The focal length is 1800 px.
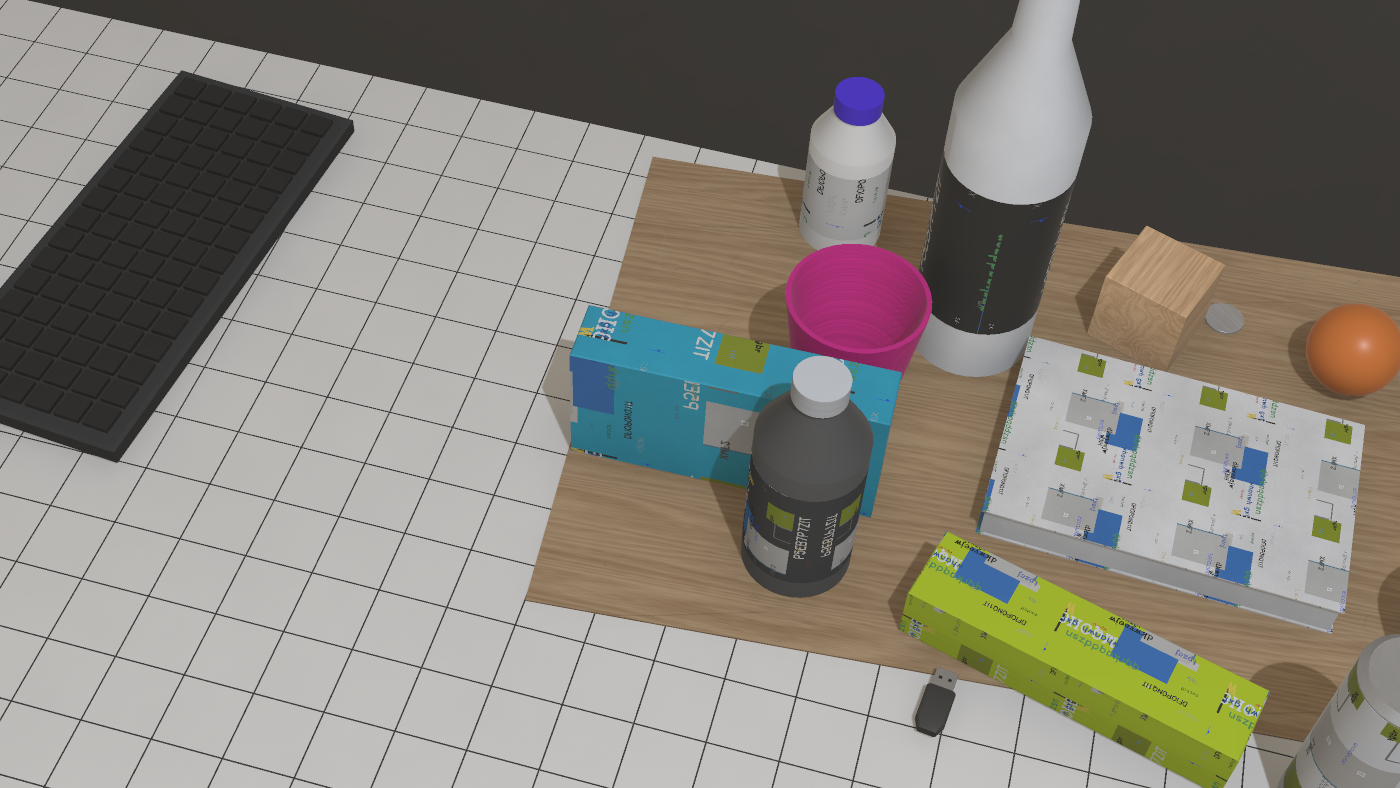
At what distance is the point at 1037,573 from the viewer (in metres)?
1.02

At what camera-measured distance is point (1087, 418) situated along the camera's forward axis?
3.483ft

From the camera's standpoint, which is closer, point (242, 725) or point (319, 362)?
point (242, 725)

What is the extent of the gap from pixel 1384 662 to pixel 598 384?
0.43 metres

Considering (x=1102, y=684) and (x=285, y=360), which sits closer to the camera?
(x=1102, y=684)

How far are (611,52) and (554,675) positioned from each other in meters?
0.80

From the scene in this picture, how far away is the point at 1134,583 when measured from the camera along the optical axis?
1.02 meters

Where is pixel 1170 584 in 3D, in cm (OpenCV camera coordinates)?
(26.6, 10.8, 101.5)

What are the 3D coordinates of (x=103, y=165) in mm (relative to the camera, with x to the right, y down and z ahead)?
(-388, -149, 1169)

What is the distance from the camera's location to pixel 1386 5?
1.38 m

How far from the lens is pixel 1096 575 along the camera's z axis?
101.9cm

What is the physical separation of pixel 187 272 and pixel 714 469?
354mm

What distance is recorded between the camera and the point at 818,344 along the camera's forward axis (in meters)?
1.01

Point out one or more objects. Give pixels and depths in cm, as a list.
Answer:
- bottle [848,168]: 110.4 cm
- box [1083,661]: 93.8 cm

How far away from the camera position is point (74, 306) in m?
1.09

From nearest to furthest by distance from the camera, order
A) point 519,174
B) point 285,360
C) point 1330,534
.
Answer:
point 1330,534 → point 285,360 → point 519,174

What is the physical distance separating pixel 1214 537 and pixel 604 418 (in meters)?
0.35

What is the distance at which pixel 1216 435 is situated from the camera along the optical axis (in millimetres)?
1058
